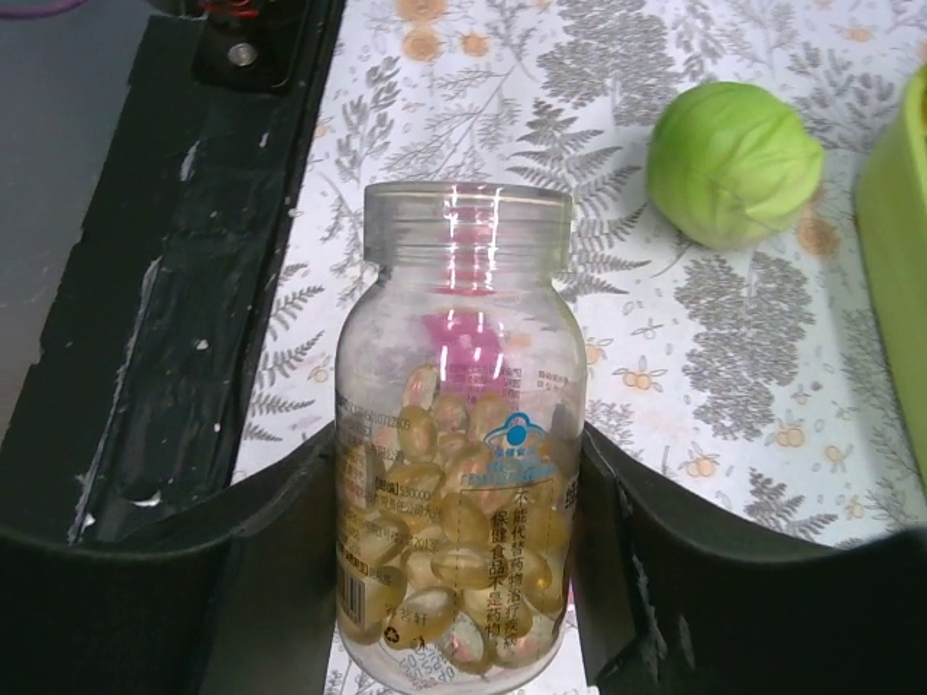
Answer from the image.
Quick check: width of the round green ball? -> 3.6 inches
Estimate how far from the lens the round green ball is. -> 11.6 inches
